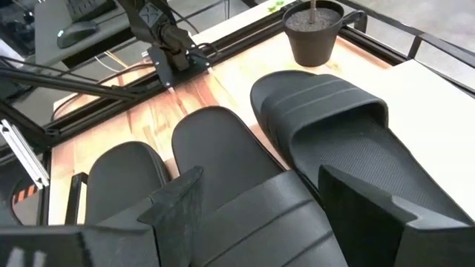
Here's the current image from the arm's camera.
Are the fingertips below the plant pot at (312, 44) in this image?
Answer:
Yes.
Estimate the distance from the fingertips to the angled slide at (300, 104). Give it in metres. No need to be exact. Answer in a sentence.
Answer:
The Euclidean distance from the gripper fingertips to the angled slide at (300, 104) is 0.11 meters.
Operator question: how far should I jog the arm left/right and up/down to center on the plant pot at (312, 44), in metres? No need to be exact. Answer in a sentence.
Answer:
To aim the arm at the plant pot at (312, 44), jog it 0.13 meters right and 0.06 meters up.
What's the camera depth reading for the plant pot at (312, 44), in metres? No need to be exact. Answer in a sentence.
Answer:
The distance between the lens and the plant pot at (312, 44) is 0.48 meters.
